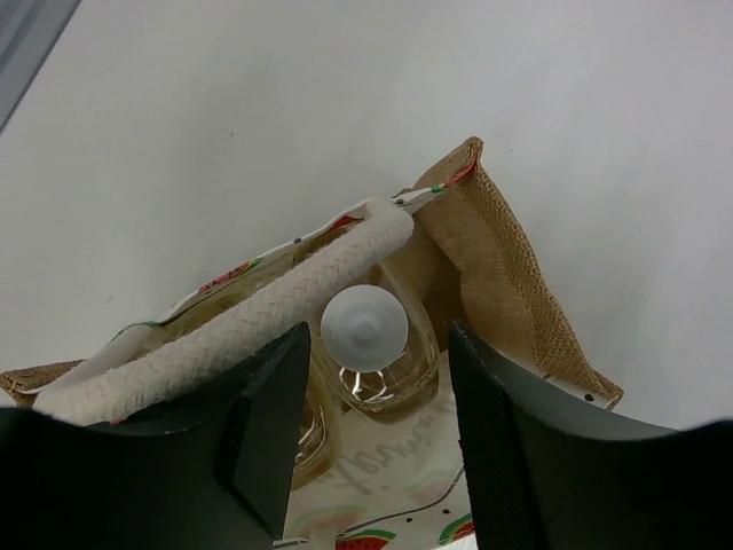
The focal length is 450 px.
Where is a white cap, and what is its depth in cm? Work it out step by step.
Location: (364, 327)
Opposite edges: (321, 328), (408, 328)
Size in pixels = 408 - 321 = 87 px
Physical size ≈ 3.0 cm
Depth = focal length * physical size / size in pixels = 450 * 3.0 / 87 = 15.5 cm
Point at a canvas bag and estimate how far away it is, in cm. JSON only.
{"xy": [393, 492], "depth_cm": 23.2}
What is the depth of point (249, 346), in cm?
11.4
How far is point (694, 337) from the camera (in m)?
0.336
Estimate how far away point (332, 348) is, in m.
0.149
